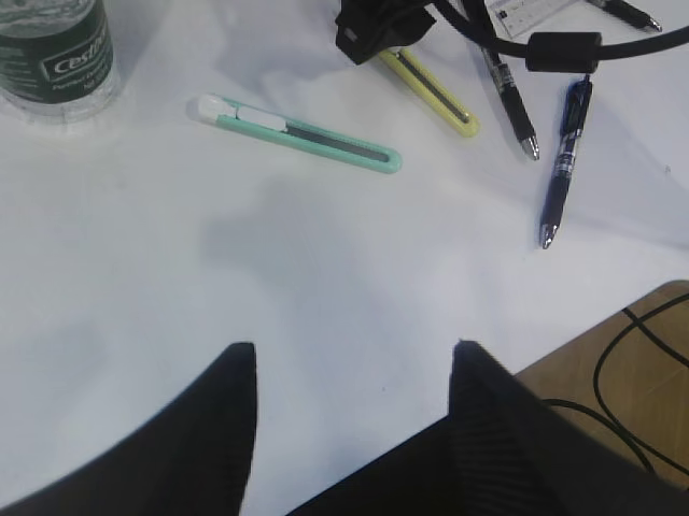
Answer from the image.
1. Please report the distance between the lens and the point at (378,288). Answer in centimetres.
31.8 cm.
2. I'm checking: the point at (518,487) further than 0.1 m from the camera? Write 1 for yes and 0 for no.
0
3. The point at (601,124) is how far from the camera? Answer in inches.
15.8 in.
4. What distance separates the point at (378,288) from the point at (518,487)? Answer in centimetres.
23.8 cm.
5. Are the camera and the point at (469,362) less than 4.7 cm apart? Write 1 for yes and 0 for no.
0
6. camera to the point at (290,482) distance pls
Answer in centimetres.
27.7 cm.
